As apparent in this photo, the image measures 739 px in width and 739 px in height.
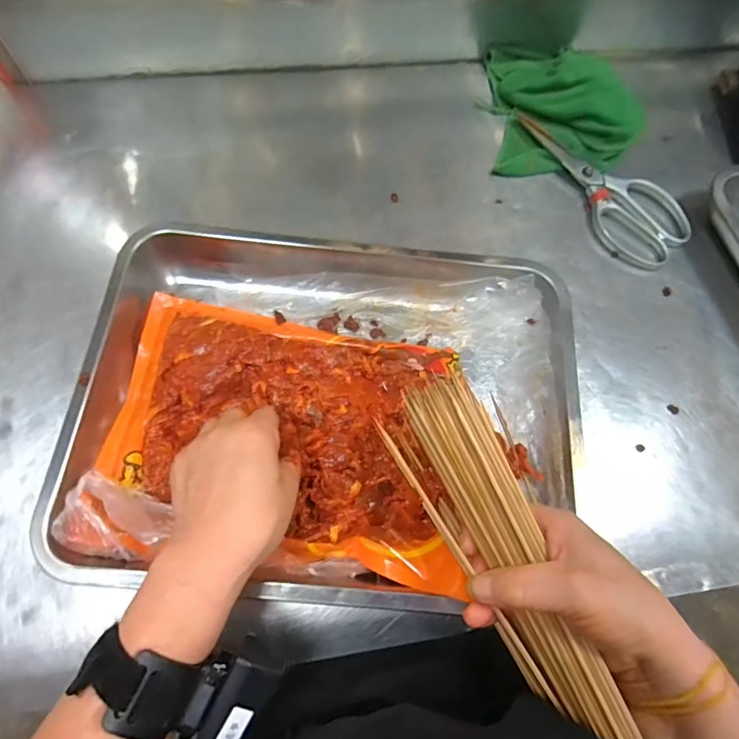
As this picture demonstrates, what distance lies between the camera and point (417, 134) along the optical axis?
54.5cm

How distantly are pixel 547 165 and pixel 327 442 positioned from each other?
0.399 meters

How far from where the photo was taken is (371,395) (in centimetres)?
40.1

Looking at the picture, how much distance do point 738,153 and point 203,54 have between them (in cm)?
63.2

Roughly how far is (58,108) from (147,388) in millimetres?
370

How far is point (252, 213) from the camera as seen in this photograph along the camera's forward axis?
50.1 cm

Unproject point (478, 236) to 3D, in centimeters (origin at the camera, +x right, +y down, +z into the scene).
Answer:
(11.4, -13.9, 49.7)

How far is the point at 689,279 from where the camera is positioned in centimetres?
48.5

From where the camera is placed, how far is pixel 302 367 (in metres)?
0.397

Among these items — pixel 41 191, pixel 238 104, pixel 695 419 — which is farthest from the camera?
pixel 238 104

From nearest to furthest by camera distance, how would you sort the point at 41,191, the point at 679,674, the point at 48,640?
the point at 679,674 → the point at 48,640 → the point at 41,191

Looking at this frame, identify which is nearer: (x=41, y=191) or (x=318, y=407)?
(x=318, y=407)

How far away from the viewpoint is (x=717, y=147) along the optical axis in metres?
0.577

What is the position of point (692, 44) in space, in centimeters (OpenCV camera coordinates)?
(43.6, -43.8, 64.1)

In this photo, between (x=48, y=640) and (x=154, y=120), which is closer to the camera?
(x=48, y=640)

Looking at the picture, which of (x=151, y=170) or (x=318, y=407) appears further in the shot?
(x=151, y=170)

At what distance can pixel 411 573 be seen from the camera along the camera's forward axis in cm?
34.0

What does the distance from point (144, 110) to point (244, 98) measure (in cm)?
11.1

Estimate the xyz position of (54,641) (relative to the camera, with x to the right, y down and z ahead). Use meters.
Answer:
(-0.224, 0.193, 0.339)

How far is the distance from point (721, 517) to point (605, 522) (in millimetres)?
96

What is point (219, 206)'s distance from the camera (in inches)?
19.51

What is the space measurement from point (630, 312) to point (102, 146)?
572 millimetres

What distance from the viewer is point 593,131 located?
1.747 feet
